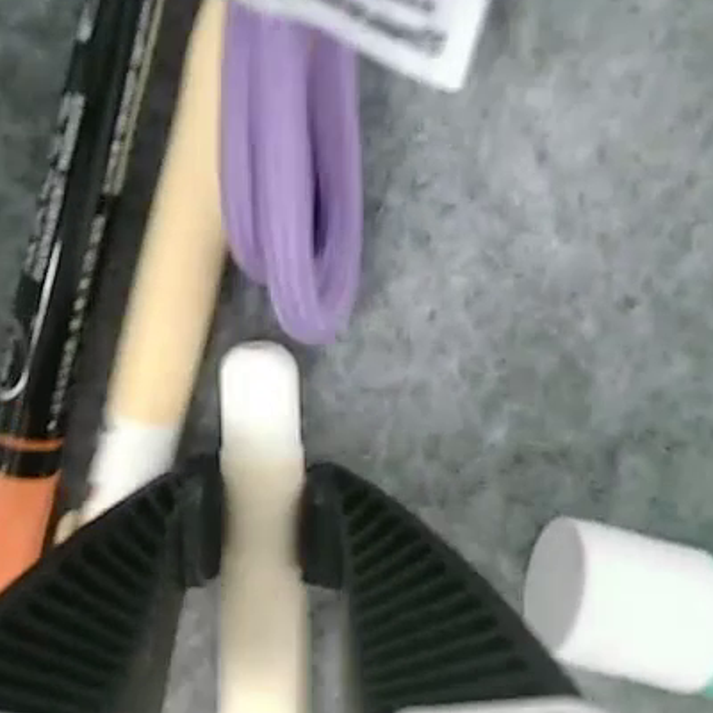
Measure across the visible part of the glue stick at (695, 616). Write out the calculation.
Actual size: about 2.1 cm
Opposite edges: (676, 692), (711, 556)
Size in the image = sqrt((711 - 676)^2 + (692 - 556)^2) = 140 px
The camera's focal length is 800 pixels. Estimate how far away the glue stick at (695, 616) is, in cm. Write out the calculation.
Depth = focal length * actual size / size in the image = 800 * 2.1 / 140 = 12.0 cm
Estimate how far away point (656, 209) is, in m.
0.12
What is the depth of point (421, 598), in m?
0.09
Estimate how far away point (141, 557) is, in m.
0.10
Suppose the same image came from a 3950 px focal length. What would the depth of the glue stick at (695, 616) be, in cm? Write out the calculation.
Depth = focal length * actual size / size in the image = 3950 * 2.1 / 140 = 59.2 cm
